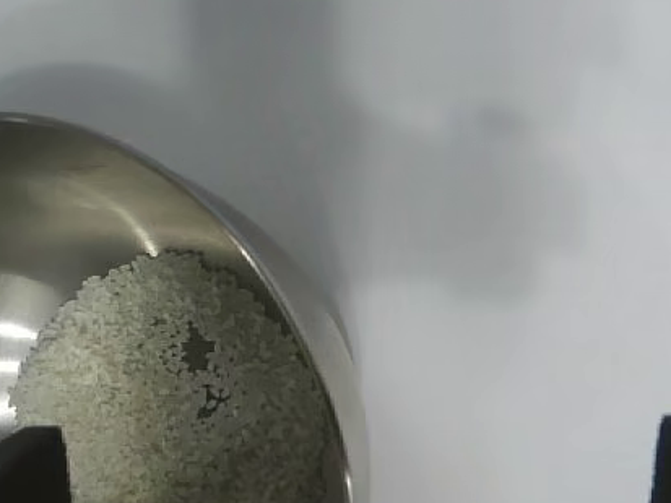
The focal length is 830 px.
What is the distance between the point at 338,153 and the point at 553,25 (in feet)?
0.279

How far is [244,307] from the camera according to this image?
30.3 centimetres

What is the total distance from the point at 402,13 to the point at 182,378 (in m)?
0.155

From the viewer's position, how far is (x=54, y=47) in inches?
13.48

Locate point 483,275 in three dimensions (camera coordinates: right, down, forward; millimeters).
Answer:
(51, 8, 287)

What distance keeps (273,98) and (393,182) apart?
0.186 feet

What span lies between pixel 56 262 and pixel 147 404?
6.3 centimetres

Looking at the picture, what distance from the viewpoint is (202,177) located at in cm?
32.1

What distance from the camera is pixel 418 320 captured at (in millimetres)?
294

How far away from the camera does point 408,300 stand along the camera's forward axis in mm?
295

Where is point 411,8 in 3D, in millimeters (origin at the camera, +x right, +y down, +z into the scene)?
(27, -86, 296)

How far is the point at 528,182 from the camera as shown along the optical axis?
0.926 ft

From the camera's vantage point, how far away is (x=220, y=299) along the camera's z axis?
0.306 m

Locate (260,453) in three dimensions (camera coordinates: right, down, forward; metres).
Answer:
(-0.027, 0.073, 0.299)

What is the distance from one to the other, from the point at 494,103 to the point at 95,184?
139mm

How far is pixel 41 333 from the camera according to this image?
31.9cm

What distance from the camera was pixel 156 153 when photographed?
327 millimetres

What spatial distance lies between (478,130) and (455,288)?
0.055m
